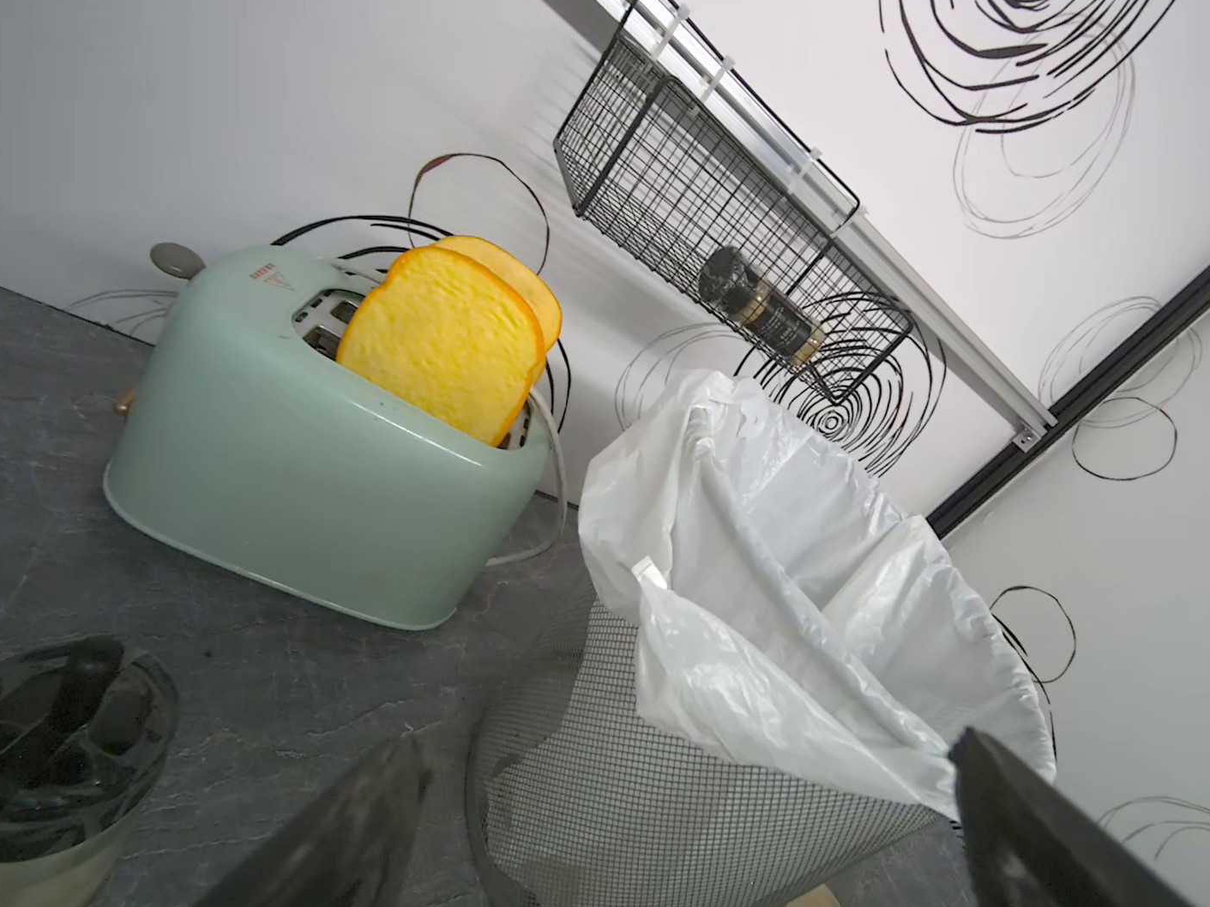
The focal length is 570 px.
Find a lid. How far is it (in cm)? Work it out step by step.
Location: (56, 728)
Edges: (20, 655), (71, 847)
Size in the image = sqrt((71 - 20)^2 + (847 - 655)^2) = 199 px
True size: about 6.4 cm
Depth = focal length * true size / size in the image = 570 * 6.4 / 199 = 18.3 cm
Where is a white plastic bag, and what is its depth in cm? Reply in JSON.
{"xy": [821, 649], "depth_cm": 21.9}
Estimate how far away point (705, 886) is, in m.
0.29
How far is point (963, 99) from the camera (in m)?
0.55
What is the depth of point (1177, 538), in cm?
70.4
